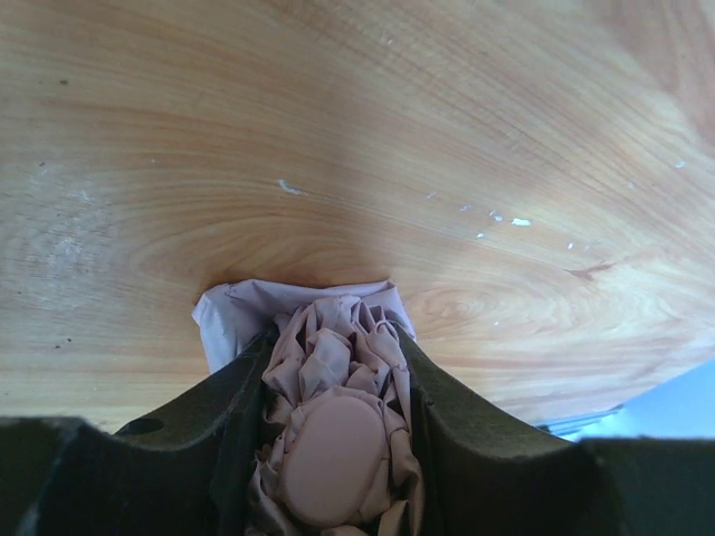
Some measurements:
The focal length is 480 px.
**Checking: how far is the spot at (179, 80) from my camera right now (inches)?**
2.9 inches

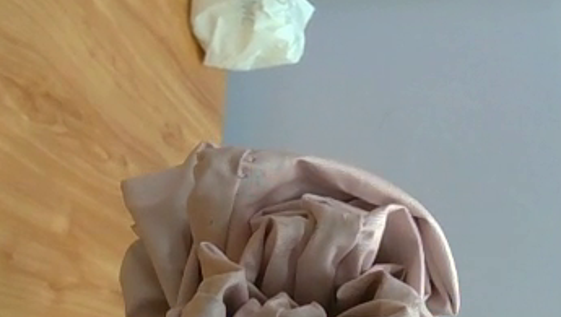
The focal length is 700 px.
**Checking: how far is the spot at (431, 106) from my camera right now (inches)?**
35.1 inches

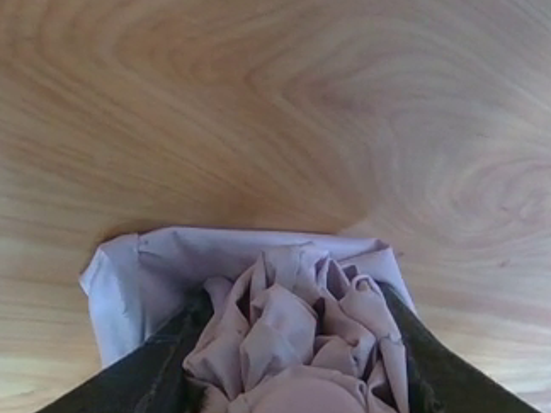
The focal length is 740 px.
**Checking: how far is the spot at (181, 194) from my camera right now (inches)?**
4.2 inches

